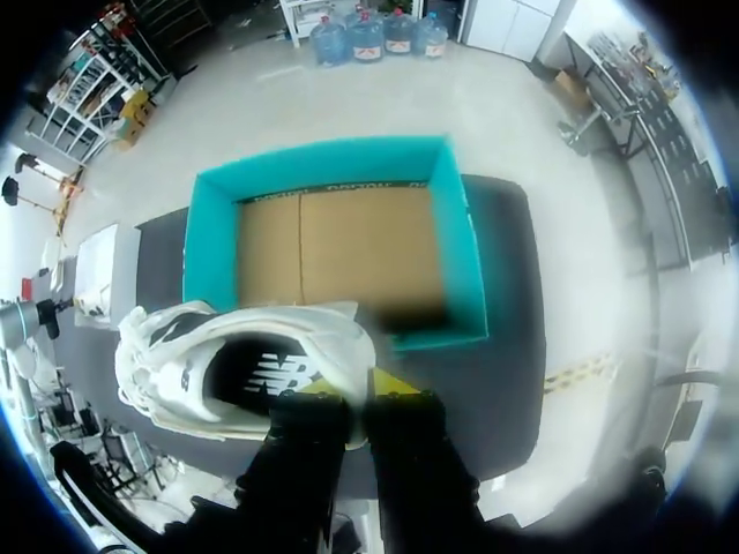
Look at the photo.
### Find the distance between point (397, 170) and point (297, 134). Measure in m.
0.28 metres

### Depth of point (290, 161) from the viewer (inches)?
13 inches

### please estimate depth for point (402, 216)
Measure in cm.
43 centimetres

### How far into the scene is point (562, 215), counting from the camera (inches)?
17 inches

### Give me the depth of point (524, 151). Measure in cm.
45 centimetres

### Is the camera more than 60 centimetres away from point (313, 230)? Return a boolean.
false

